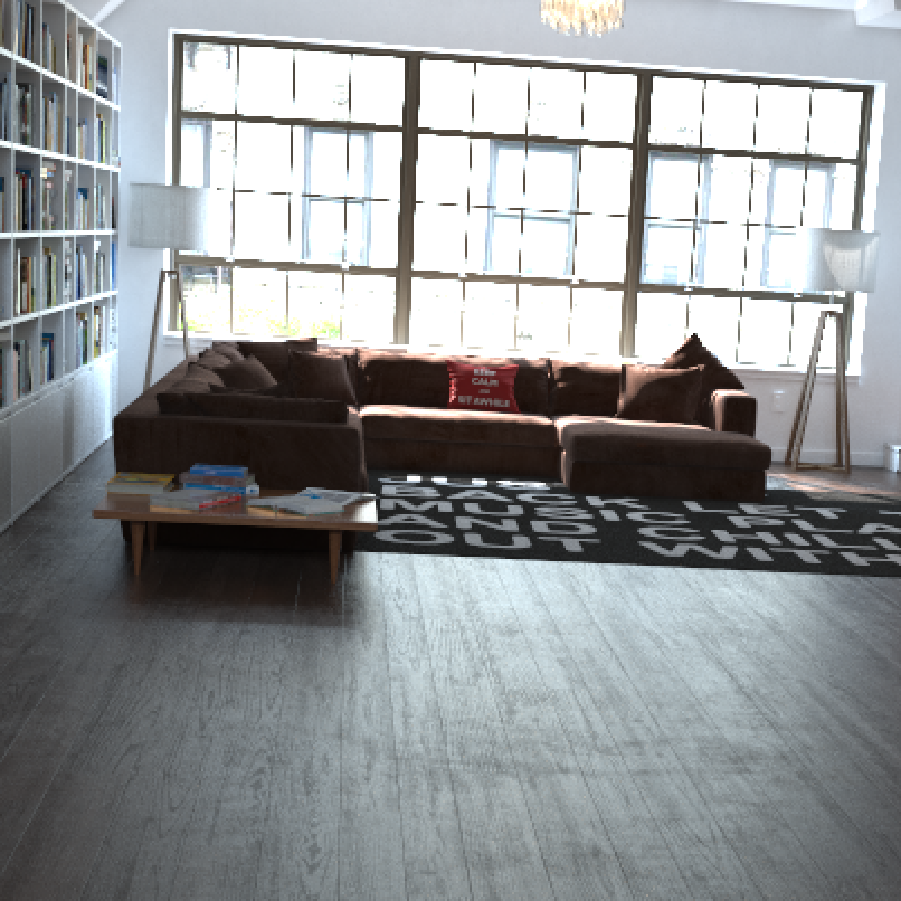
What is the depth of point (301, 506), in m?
8.039
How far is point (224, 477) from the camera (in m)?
8.396
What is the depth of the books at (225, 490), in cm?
841.8
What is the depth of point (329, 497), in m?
8.395
